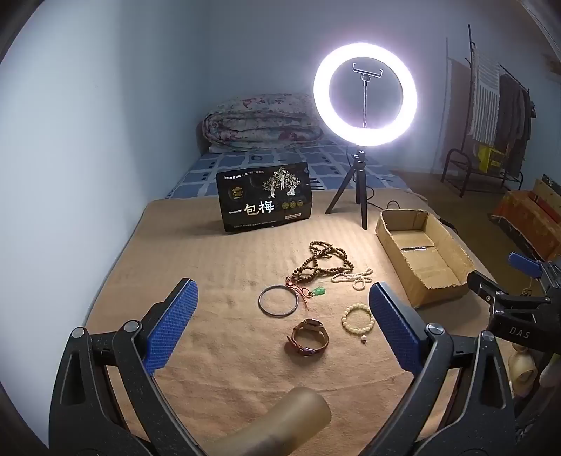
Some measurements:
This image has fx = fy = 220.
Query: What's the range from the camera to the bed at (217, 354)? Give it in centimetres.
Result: About 28 cm.
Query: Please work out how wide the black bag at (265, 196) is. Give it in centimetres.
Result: About 15 cm.
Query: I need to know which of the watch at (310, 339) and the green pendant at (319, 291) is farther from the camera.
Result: The green pendant.
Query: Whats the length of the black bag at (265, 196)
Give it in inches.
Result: About 9 in.
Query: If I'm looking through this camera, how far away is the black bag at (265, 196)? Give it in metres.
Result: About 0.54 m.
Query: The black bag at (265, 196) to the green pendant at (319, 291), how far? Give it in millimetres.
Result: About 268 mm.
